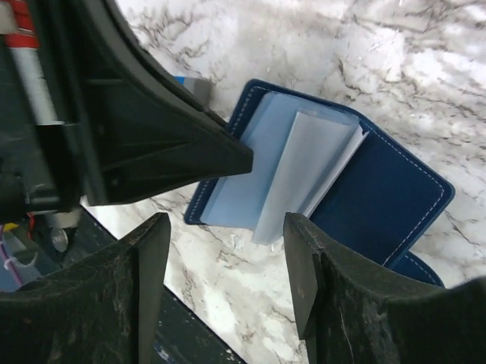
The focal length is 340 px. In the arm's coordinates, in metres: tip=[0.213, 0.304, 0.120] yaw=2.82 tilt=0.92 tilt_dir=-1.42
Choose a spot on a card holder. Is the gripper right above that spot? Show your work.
Card holder: pixel (383, 203)
Where the gripper would land: (285, 200)
Error right in the image ≈ 0.054 m
Error up in the image ≈ 0.000 m
Image right, in the arm's axes = (cos(yaw), sin(yaw)) = (cos(2.82), sin(2.82)) = (-0.949, 0.316)
Image up, in the arm's axes = (-sin(yaw), cos(yaw)) = (-0.316, -0.949)
Move = error right · image right + error up · image up = 0.054 · (-0.949, 0.316) + 0.000 · (-0.316, -0.949) = (-0.051, 0.017) m
Target = tip + move = (0.213, 0.304) + (-0.051, 0.017) = (0.162, 0.321) m
Distance to move = √((-0.051)² + 0.017²) = 0.054 m
Lined up (within 0.02 m)? 0.054 ≥ 0.02, so no
